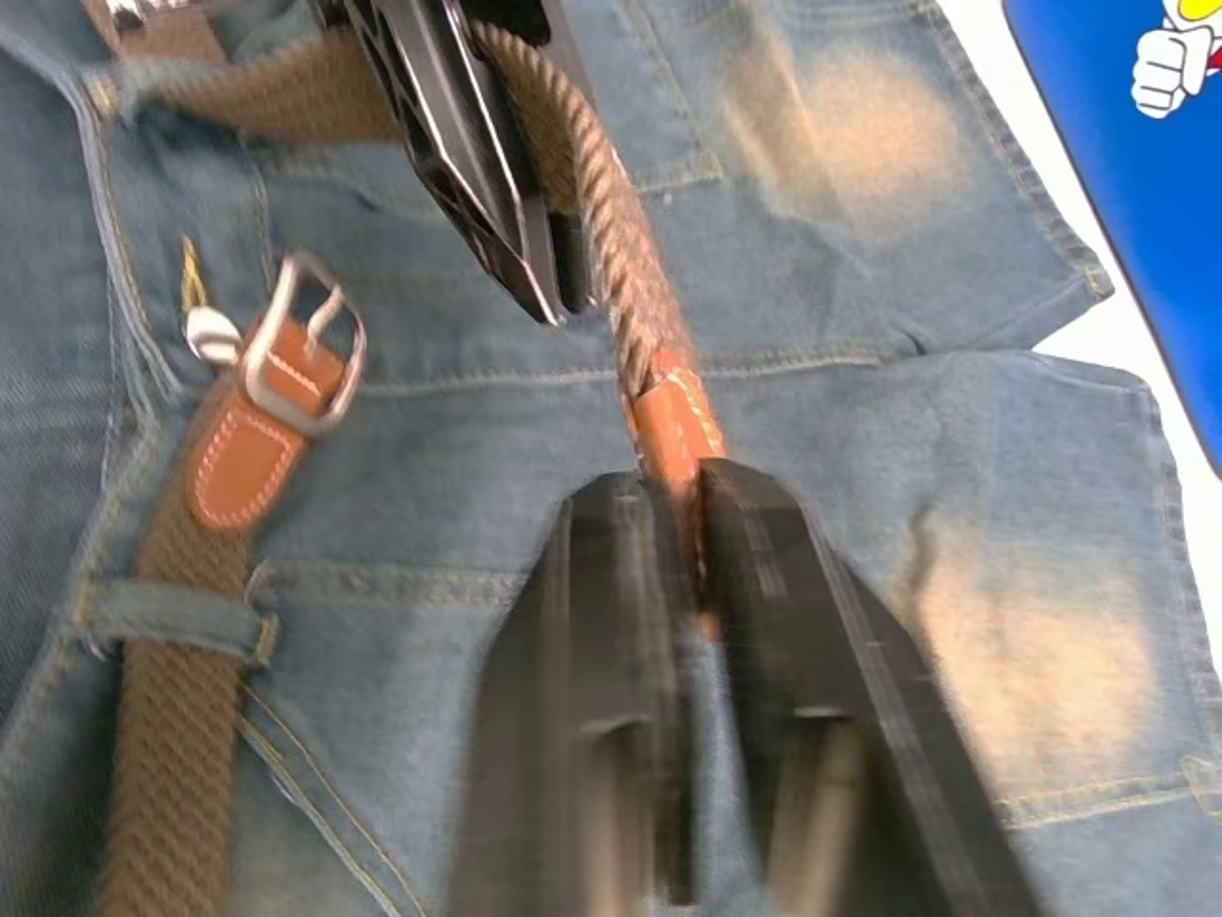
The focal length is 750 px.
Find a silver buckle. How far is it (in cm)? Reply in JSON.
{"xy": [260, 392], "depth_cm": 19.9}
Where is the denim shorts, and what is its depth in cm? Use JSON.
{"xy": [871, 253], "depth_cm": 35.0}
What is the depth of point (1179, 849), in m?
0.298
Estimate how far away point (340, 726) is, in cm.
20.2
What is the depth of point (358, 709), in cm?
20.5
